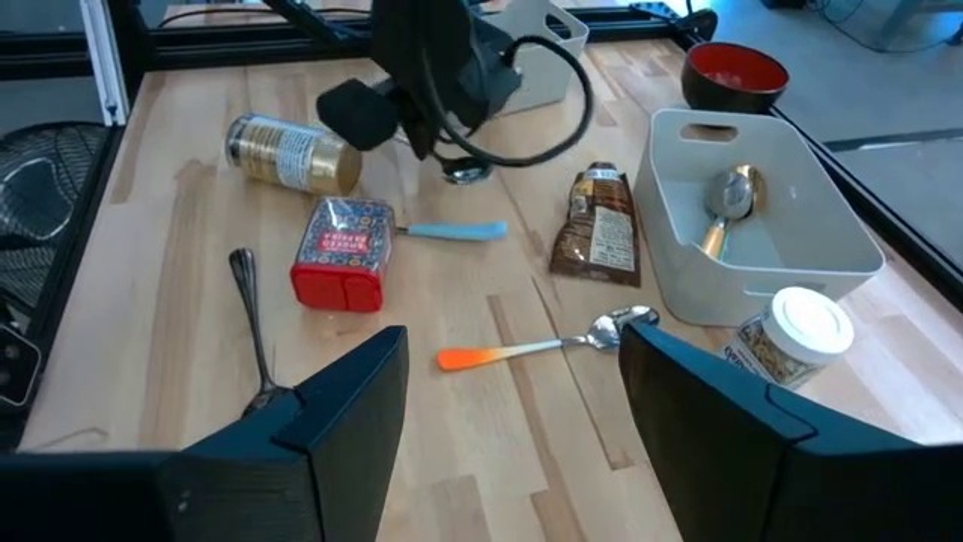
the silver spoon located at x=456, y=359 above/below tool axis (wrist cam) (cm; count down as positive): +13.4
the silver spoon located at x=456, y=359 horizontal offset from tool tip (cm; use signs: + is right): -2.7
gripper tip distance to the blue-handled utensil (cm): 32.7
